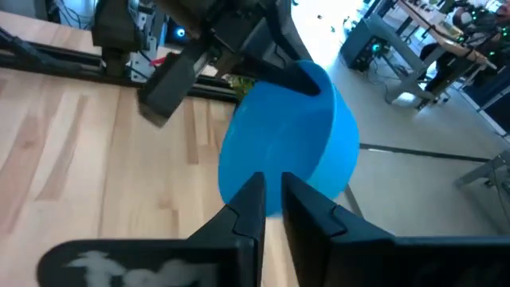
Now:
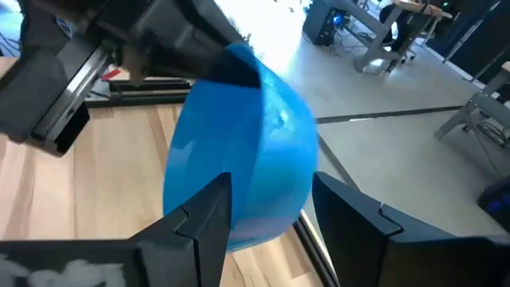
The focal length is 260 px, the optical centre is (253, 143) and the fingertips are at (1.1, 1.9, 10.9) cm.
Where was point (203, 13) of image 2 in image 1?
[285, 34]
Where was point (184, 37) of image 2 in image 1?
[269, 51]
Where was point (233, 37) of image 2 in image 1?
[304, 55]
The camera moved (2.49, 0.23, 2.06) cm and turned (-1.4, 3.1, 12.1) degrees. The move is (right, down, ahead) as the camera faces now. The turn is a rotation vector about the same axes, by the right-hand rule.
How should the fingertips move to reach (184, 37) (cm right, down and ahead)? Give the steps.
Same point in image 1: (269, 51)
Lens distortion: small
With the camera's turn undone = (269, 51) rotated by (1.4, -3.1, -12.1) degrees = (235, 44)
Parallax in x = 235 - 184 = 51 px
Pixels from centre = 235 - 253 = -18 px
Depth = (focal length * move right - pixels from centre * move ahead) / parallax = (260 * 2.49 - (-18) * 2.06) / 51 = (647.4 - (-37.08)) / 51 = 684.48 / 51 = 13.4 cm
Right of the camera = (x - centre x) * depth / focal length = (184 - 253) * 13.4 / 260 = -3.6 cm
Down from the camera = (y - centre y) * depth / focal length = (37 - 143) * 13.4 / 260 = -5.5 cm
Offset = (right, down, depth) - fingertips = (-3.6, -5.5, 13.4) - (1.1, 1.9, 10.9) = (-4.7, -7.4, 2.5) cm
Is that point where the fingertips would close? no
